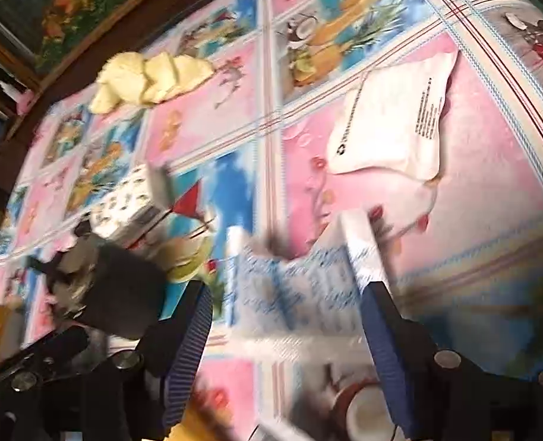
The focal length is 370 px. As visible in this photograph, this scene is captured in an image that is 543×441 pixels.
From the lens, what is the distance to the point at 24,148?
4.402 ft

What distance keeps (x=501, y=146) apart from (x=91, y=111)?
0.517m

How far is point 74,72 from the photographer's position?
123.6 centimetres

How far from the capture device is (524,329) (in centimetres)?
10.7

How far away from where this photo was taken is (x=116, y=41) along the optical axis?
1.153 m

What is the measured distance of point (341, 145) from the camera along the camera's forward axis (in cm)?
19.1

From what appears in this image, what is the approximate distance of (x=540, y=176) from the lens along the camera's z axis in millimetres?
119

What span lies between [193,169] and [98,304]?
13.2 cm

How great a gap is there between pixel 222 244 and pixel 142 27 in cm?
121.0

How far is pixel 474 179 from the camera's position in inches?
5.57

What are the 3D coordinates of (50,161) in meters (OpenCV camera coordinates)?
(-0.361, -0.090, 0.514)

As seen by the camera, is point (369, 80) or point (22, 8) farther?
point (22, 8)

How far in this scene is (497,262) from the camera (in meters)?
0.124

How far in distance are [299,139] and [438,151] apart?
0.097 metres

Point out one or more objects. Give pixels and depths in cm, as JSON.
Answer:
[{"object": "crumpled yellow towel", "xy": [148, 77], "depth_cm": 35.6}, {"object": "heavy grey-and-black motor", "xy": [111, 285], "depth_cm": 19.4}, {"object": "flat white bag", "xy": [391, 124], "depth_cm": 17.1}]

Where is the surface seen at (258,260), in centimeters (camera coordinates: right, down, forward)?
(-0.6, 1.8, 16.2)

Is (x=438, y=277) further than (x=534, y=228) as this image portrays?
Yes

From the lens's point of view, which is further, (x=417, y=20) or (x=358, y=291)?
(x=417, y=20)
